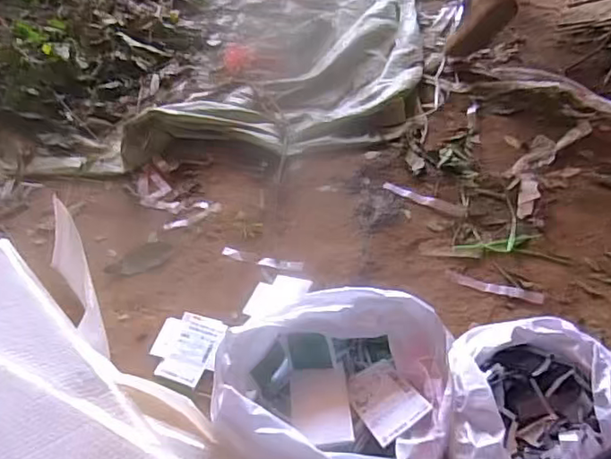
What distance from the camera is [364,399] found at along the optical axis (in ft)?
2.485

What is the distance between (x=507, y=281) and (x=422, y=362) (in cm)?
41.9

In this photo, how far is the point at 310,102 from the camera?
1461 millimetres

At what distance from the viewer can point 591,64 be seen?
142.3 centimetres

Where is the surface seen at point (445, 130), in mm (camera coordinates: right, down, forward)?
(324, -229, 1341)

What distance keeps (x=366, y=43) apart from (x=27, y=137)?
91.4cm

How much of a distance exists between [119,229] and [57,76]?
21.85 inches

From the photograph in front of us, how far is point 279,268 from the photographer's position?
115.3 centimetres

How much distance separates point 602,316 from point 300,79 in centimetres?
91.2

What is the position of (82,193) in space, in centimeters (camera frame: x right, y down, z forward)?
(-51.7, -8.4, 134.9)

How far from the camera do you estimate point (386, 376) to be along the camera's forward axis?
2.531 feet

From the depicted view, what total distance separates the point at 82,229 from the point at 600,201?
1078 millimetres

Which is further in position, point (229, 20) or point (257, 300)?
point (229, 20)

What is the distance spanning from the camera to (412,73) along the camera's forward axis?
57.83 inches

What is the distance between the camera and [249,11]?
1821 millimetres

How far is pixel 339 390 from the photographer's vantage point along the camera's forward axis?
77.1cm

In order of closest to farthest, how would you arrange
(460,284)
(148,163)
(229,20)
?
(460,284)
(148,163)
(229,20)

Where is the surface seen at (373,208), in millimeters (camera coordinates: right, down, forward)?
(138, -43, 1183)

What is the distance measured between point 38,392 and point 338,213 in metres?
0.646

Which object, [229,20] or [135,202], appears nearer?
[135,202]

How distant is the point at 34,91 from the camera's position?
151.9 centimetres

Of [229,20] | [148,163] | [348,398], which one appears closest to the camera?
[348,398]

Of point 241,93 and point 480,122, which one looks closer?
point 480,122
